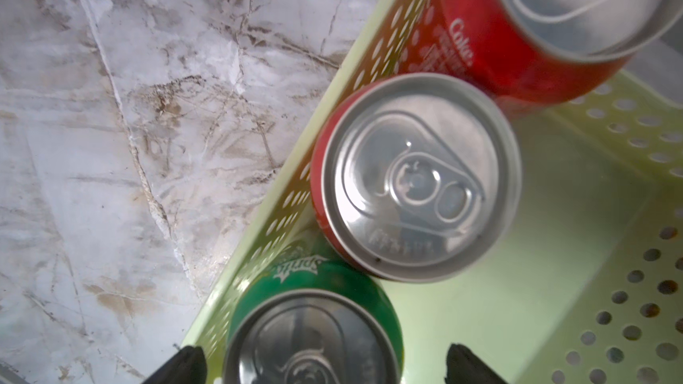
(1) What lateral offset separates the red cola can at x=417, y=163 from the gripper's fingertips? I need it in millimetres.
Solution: Probably 25 mm to the right.
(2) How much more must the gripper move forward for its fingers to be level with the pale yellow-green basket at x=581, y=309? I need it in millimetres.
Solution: It's 70 mm.
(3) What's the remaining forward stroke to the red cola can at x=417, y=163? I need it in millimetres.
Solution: Roughly 11 mm ahead of the tips.
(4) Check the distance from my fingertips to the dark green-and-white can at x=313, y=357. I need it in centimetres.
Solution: 1.5 cm.
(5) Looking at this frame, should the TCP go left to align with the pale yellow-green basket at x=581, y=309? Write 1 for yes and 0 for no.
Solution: 0
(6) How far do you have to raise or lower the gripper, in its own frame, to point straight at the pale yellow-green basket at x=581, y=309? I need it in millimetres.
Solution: The gripper should go 50 mm down.
